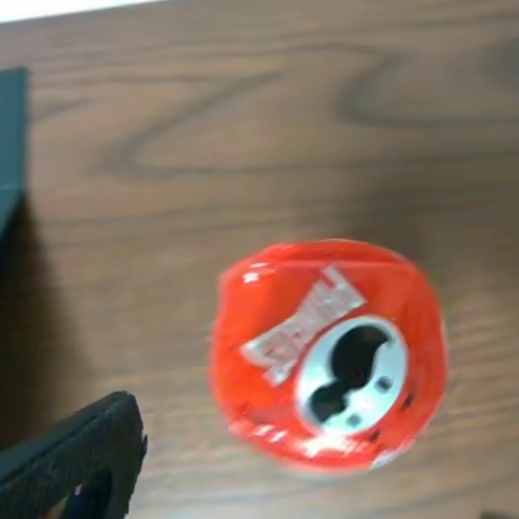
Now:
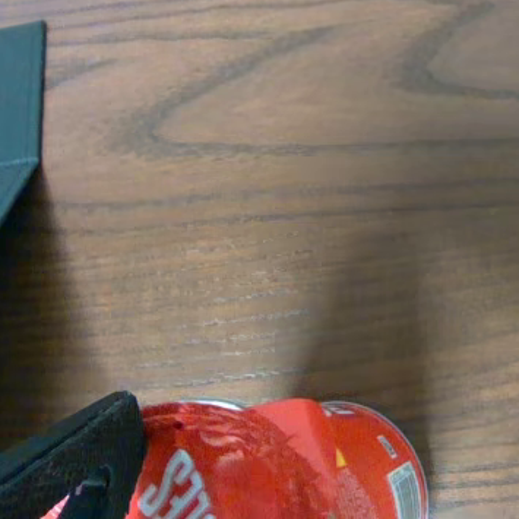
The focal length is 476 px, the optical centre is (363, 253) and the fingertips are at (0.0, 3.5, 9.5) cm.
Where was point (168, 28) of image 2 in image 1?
[137, 73]
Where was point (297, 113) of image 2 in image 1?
[251, 142]
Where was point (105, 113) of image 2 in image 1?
[84, 144]
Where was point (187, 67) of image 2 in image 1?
[155, 106]
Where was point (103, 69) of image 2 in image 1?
[79, 107]
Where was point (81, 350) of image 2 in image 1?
[70, 345]
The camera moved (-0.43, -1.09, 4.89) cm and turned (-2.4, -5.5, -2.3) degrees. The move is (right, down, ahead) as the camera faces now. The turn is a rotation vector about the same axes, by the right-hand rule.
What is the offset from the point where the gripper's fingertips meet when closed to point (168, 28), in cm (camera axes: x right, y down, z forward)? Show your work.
Match in image 1: (137, 73)
Lens distortion: small
Corrected for the turn = (137, 73) rotated by (2.4, 5.5, 2.3) degrees = (195, 50)
Shift in x = 195 - 168 = 27 px
Pixels from centre = 195 - 363 = -168 px
Depth = (focal length × move right - pixels from centre × move ahead) / shift = (476 × (-0.43) - (-168) × 4.89) / 27 = (-204.68 - (-821.52)) / 27 = 616.84 / 27 = 22.8 cm
Right of the camera = (x - centre x) × depth / focal length = (168 - 363) × 22.8 / 476 = -9.3 cm
Down from the camera = (y - centre y) × depth / focal length = (28 - 253) × 22.8 / 476 = -10.8 cm
Offset = (right, down, depth) - fingertips = (-9.3, -10.8, 22.8) - (0.0, 3.5, 9.5) = (-9.3, -14.3, 13.3) cm
Between the fingers? no
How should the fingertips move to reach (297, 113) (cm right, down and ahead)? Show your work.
Match in image 1: (251, 142)
Lens distortion: small
Corrected for the turn = (251, 142) rotated by (2.4, 5.5, 2.3) degrees = (302, 119)
Shift in y = 119 - 113 = 6 px, too small to triangulate
Estimated depth ≈ 21.6 cm
Right of the camera = (x - centre x) × depth / focal length = (297 - 363) × 21.6 / 476 = -3.0 cm
Down from the camera = (y - centre y) × depth / focal length = (113 - 253) × 21.6 / 476 = -6.4 cm
Offset = (right, down, depth) - fingertips = (-3.0, -6.4, 21.6) - (0.0, 3.5, 9.5) = (-3.0, -9.9, 12.1) cm
Between the fingers? no
